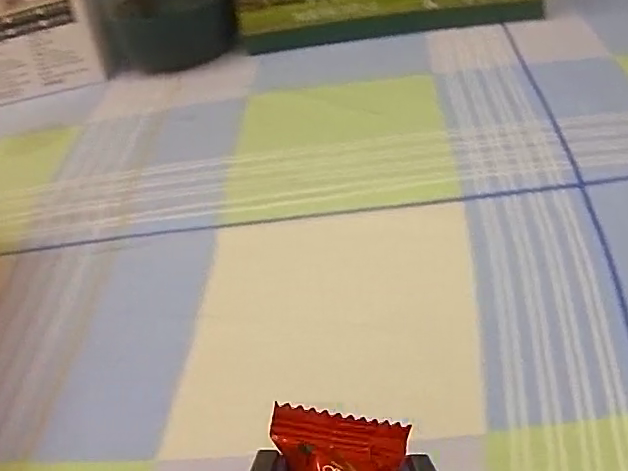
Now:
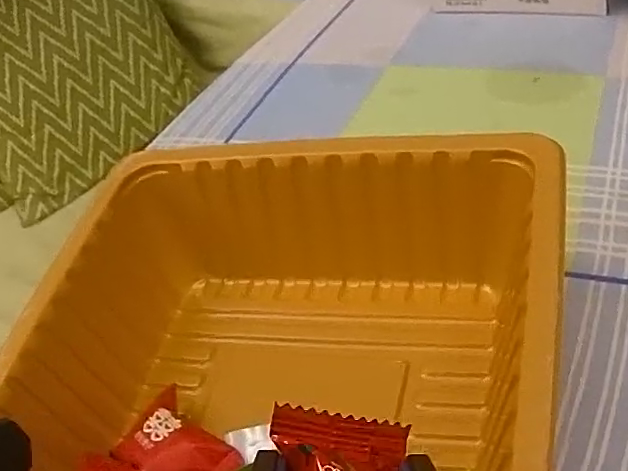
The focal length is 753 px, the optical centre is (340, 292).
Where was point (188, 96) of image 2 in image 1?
out of view
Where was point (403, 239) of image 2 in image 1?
out of view
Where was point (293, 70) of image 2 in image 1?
out of view
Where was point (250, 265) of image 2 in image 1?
out of view
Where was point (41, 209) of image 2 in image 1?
out of view
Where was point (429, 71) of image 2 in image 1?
out of view
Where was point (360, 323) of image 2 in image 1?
out of view
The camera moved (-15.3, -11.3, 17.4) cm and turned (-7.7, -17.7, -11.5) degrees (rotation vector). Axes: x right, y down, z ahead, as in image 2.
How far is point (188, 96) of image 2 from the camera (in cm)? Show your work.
Match in image 1: out of view, so can't triangulate
Estimated depth ≈ 115.2 cm
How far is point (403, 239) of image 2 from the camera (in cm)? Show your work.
Match in image 1: out of view, so can't triangulate
Estimated depth ≈ 33.5 cm
